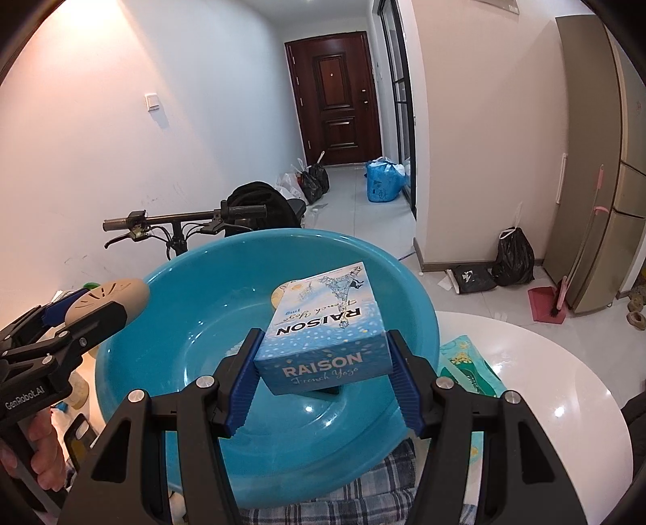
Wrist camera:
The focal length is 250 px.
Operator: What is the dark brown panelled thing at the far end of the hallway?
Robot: A door
Operator: The point at <187, 298> closer than the point at <519, 268>? Answer yes or no.
Robot: yes
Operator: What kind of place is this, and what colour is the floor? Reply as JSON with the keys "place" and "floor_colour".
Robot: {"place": "home interior", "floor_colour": "white"}
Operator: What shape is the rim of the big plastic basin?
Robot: Round
Operator: Depth-wise, the blue box seen at <327, 327> or the green packet seen at <468, 367>: which comes first? Use a full sentence.
Robot: Measured from the camera, the closer of the blue box seen at <327, 327> and the green packet seen at <468, 367> is the blue box.
Operator: The point at <139, 214> and the point at <456, 336>: which one is nearer to the camera? Use a full sentence.
Robot: Between the point at <456, 336> and the point at <139, 214>, the nearer to the camera turns out to be the point at <456, 336>.
